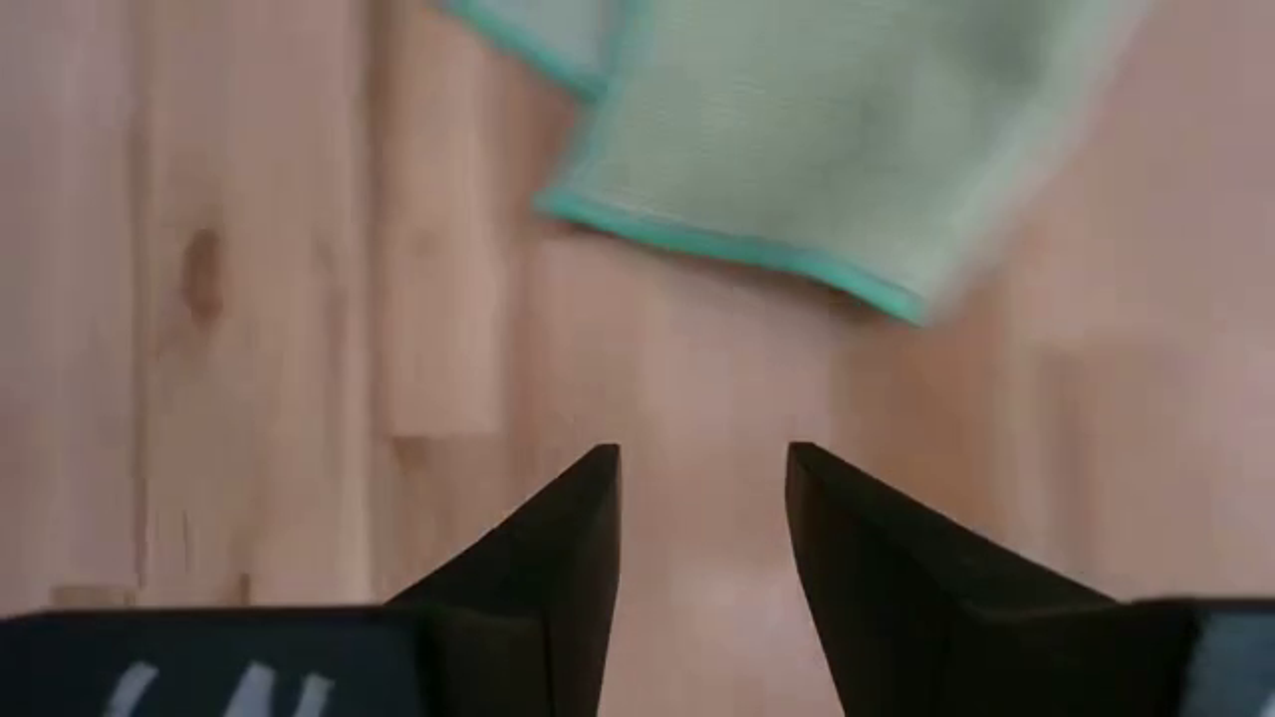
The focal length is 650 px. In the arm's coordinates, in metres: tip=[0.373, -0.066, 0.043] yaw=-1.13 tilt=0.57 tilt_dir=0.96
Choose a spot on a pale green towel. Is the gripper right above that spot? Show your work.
Pale green towel: at (837, 138)
Where the gripper would land: (757, 463)
Gap right in the image: about 0.021 m
Gap up in the image: about 0.078 m
Image right, in the arm's axes = (cos(yaw), sin(yaw)) = (cos(-1.13), sin(-1.13)) = (0.427, -0.904)
Image up, in the arm's axes = (-sin(yaw), cos(yaw)) = (0.904, 0.427)
Move = gap right * image right + gap up * image up = 0.021 * (0.427, -0.904) + 0.078 * (0.904, 0.427) = (0.079, 0.014) m
New position = tip + move = (0.373, -0.066) + (0.079, 0.014) = (0.452, -0.052) m
Length of the move = sqrt(0.079^2 + 0.014^2) = 0.080 m
Lined up (within 0.02 m)? 0.080 >= 0.02, so no
